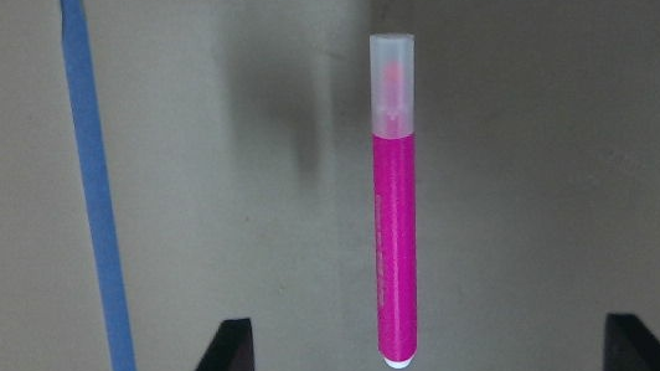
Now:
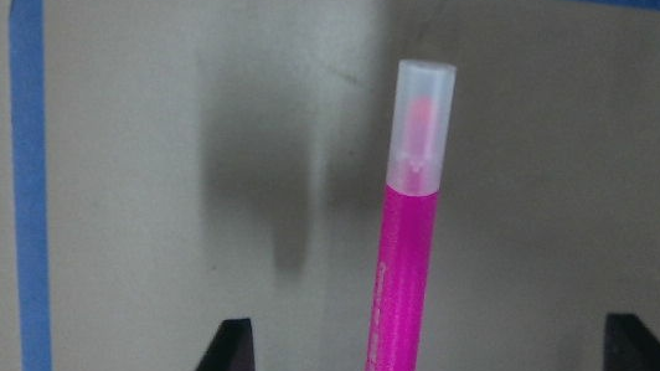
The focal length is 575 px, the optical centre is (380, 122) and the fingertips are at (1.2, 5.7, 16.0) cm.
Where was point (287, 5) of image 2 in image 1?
[277, 3]
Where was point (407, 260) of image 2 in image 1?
[397, 192]
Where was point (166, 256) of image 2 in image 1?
[208, 215]
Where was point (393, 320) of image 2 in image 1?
[393, 242]
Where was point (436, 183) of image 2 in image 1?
[410, 126]
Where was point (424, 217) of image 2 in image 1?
[406, 155]
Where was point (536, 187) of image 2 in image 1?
[490, 121]
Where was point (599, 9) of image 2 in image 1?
out of view
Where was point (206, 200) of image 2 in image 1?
[234, 165]
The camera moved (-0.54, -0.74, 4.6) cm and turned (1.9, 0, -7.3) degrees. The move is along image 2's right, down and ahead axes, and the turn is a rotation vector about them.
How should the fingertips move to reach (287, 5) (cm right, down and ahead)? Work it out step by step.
Same point in image 1: (277, 3)
Lens distortion: small
With the camera's turn undone = (277, 3) rotated by (-1.9, 0, 7.3) degrees = (292, 11)
Shift in y = 11 - 5 = 6 px, too small to triangulate
Depth ~ 16.1 cm
Right of the camera = (x - centre x) * depth / focal length = (287 - 380) * 16.1 / 575 = -2.6 cm
Down from the camera = (y - centre y) * depth / focal length = (5 - 122) * 16.1 / 575 = -3.3 cm
From the fingertips = (right, down, depth) - fingertips = (-2.6, -3.3, 16.1) - (1.2, 5.7, 16.0) = (-3.8, -9.0, 0.1) cm
Is that point where the fingertips would close? no
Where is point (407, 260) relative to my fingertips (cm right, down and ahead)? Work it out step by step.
Same point in image 1: (397, 192)
Lens distortion: small
With the camera's turn undone = (397, 192) rotated by (-1.9, 0, 7.3) degrees = (387, 213)
Shift in y = 213 - 260 = -47 px
Pixels from centre = 213 - 122 = 91 px
Depth = (focal length * move down - pixels from centre * move ahead) / shift = (575 * (-0.74) - 91 * 4.6) / (-47) = (-425.5 - 418.6) / (-47) = -844.1 / (-47) = 18.0 cm
Right of the camera = (x - centre x) * depth / focal length = (407 - 380) * 18.0 / 575 = 0.8 cm
Down from the camera = (y - centre y) * depth / focal length = (260 - 122) * 18.0 / 575 = 4.3 cm
From the fingertips = (right, down, depth) - fingertips = (0.8, 4.3, 18.0) - (1.2, 5.7, 16.0) = (-0.4, -1.4, 2.0) cm
Is that point where the fingertips would close? no
